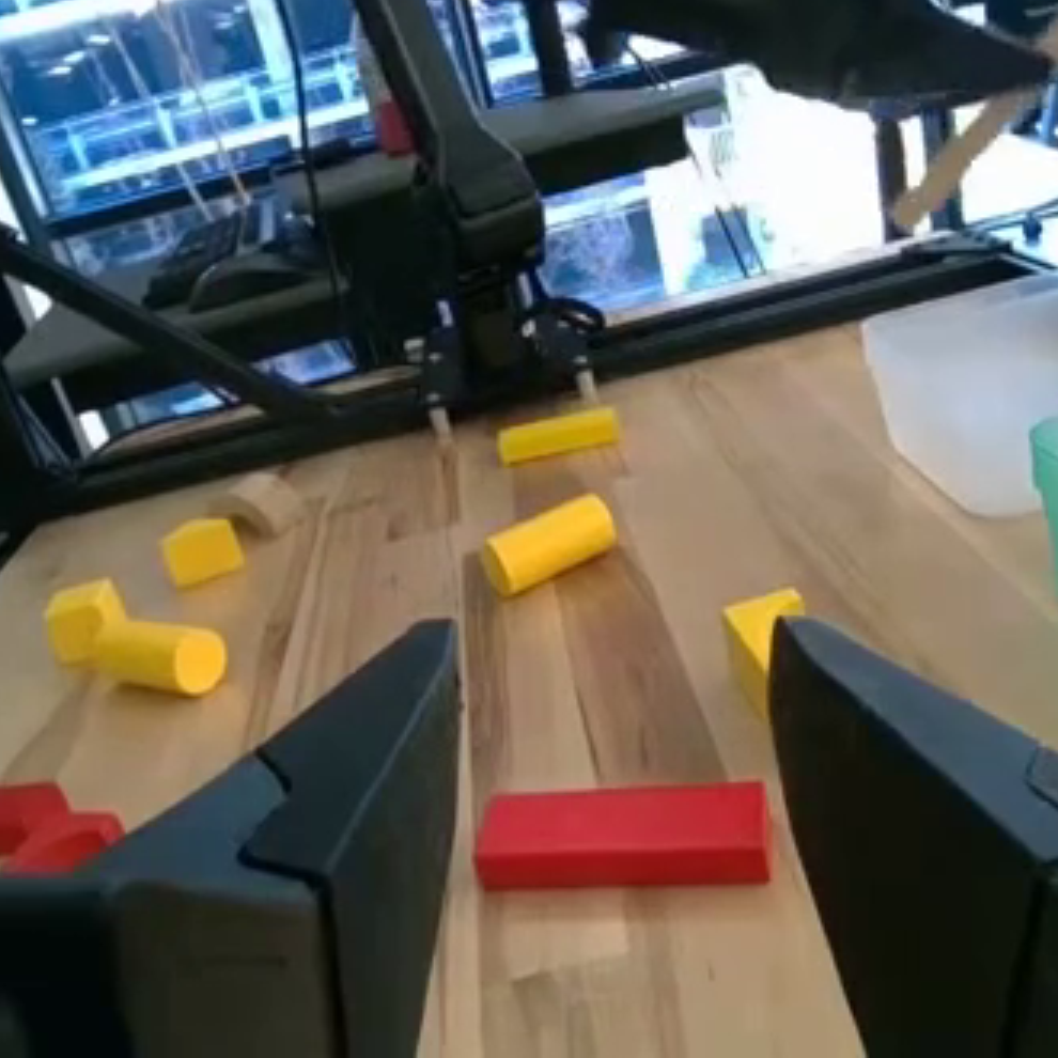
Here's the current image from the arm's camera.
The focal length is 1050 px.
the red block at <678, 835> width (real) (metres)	0.028
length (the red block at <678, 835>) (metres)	0.089
